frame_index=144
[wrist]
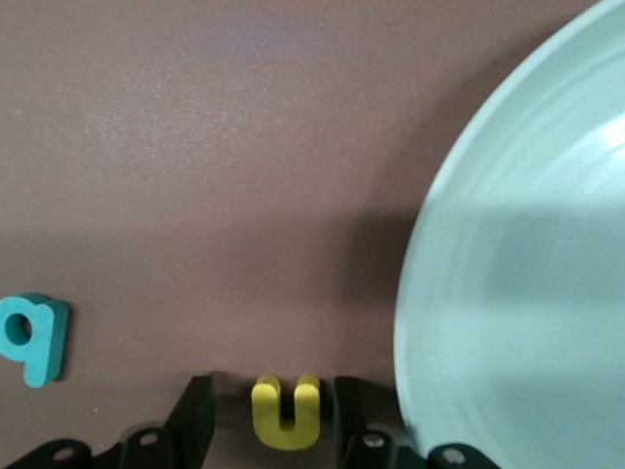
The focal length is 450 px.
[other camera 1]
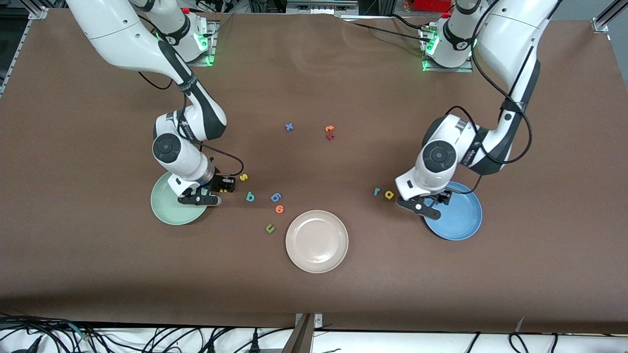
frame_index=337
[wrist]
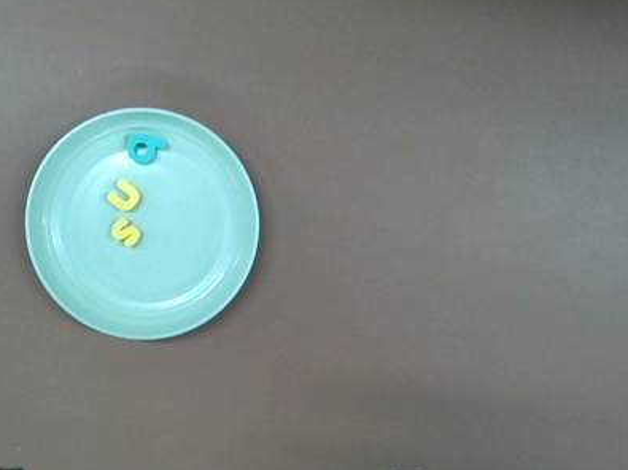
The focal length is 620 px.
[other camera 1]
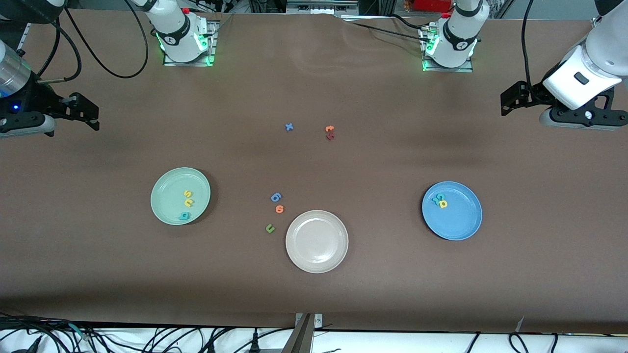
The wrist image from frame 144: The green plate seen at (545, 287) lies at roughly 14 cm from the camera.
